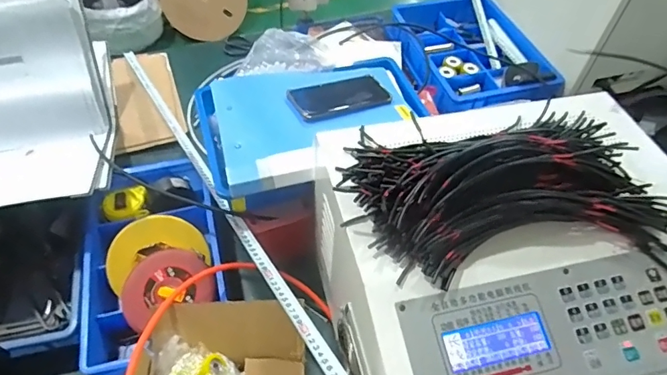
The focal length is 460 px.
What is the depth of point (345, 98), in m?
0.750
